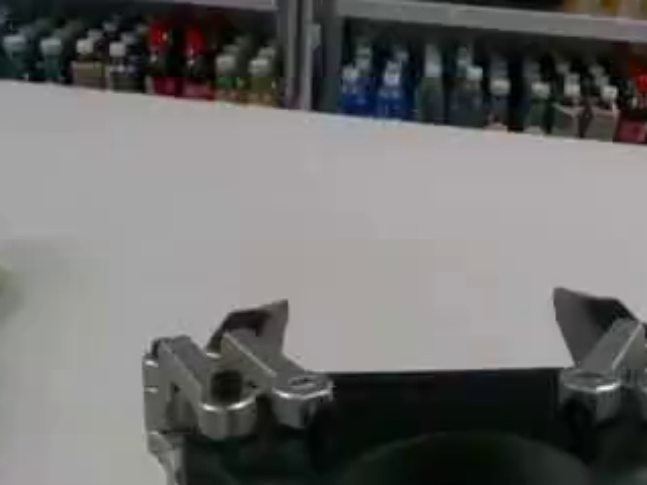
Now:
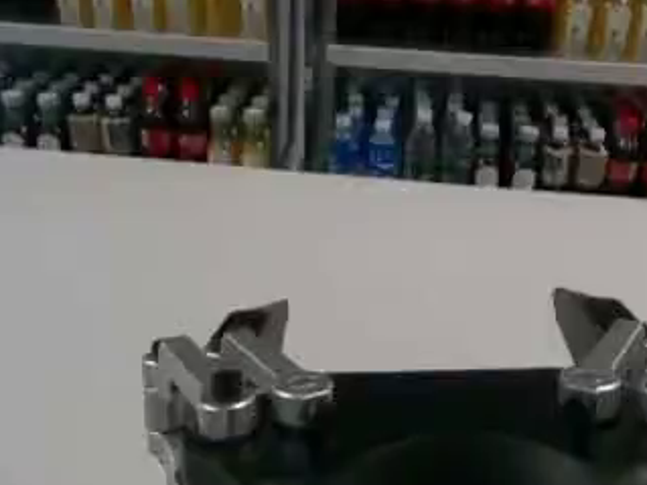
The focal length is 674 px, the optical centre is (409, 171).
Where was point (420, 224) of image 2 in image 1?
[430, 168]
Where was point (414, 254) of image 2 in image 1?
[424, 198]
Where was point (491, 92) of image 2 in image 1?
[502, 48]
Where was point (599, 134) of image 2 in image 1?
[611, 93]
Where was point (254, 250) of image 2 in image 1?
[258, 189]
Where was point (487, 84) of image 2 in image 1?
[498, 39]
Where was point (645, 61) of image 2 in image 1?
out of view
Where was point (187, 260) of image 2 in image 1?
[189, 198]
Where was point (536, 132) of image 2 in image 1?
[547, 90]
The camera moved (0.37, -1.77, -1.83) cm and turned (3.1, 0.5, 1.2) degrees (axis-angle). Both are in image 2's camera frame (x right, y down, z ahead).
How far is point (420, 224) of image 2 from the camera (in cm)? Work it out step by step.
Same point in image 1: (430, 168)
Lens distortion: small
Corrected for the turn = (430, 168) rotated by (-3.1, -0.5, -1.2) degrees = (424, 204)
Disparity in y = 204 - 224 = -20 px
Pixels from centre = 204 - 171 = 33 px
Depth = (focal length * move down - pixels from centre * move ahead) / disparity = (674 * (-1.77) - 33 * (-1.83)) / (-20) = (-1192.98 - (-60.39)) / (-20) = -1132.59 / (-20) = 56.6 cm
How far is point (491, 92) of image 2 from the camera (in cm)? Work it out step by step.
Same point in image 1: (502, 48)
Lens distortion: small
Corrected for the turn = (502, 48) rotated by (-3.1, -0.5, -1.2) degrees = (493, 84)
Disparity in y = 84 - 92 = -8 px, too small to triangulate
Estimated depth: about 154.1 cm
